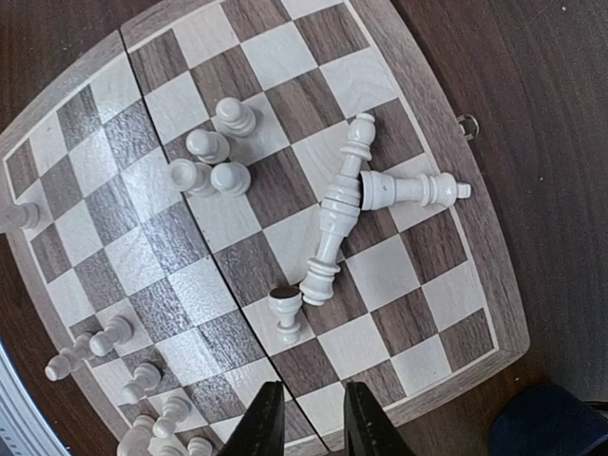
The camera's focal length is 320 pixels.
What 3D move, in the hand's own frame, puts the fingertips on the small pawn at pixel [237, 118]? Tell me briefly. 3.1 cm to the left, 7.7 cm up and 6.9 cm forward.
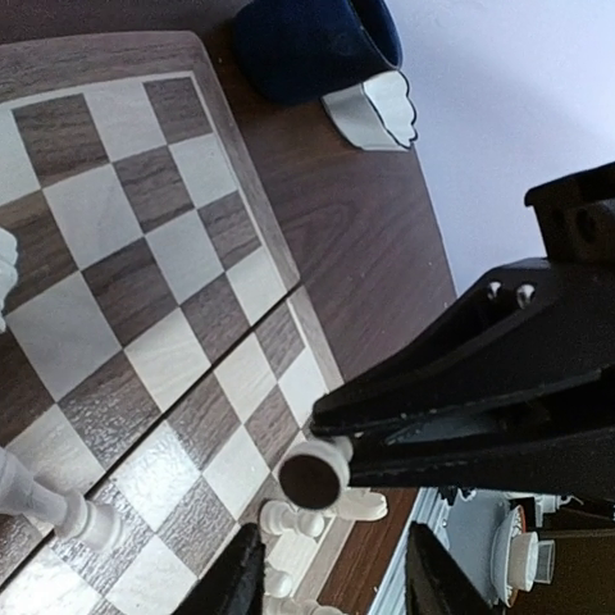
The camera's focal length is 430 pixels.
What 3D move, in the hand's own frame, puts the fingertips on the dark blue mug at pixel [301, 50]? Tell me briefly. 2.1 cm to the left, 13.9 cm up and 20.1 cm forward.
